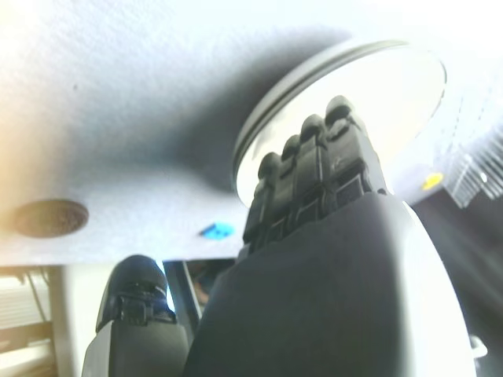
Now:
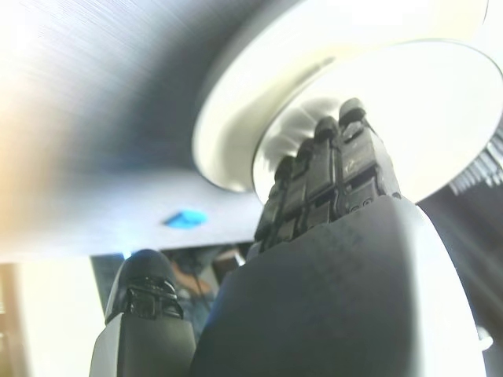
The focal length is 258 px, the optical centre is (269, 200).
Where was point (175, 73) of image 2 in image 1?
[224, 121]
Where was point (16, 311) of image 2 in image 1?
[64, 318]
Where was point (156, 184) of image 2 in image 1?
[200, 199]
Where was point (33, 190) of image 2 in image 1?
[119, 202]
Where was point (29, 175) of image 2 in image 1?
[121, 191]
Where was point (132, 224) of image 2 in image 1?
[177, 233]
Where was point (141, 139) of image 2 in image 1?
[196, 165]
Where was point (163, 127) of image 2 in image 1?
[211, 156]
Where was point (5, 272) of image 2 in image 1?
[56, 284]
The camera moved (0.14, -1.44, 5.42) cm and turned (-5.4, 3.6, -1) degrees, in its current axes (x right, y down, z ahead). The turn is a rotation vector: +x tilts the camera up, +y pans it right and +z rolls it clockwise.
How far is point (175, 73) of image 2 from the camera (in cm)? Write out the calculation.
Match in image 1: (224, 121)
Lens distortion: small
Corrected for the turn = (224, 121) rotated by (5.4, -3.6, 1) degrees = (207, 91)
Shift in x = 207 - 175 = 32 px
Pixels from centre = 207 - 269 = -62 px
Depth = (focal length * move right - pixels from centre * move ahead) / shift = (258 * 0.14 - (-62) * 5.42) / 32 = (36.12 - (-336.04)) / 32 = 372.16 / 32 = 11.6 cm
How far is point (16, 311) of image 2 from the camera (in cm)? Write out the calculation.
Match in image 1: (64, 318)
Lens distortion: too large to triangulate
Estimated depth ≈ 41.2 cm
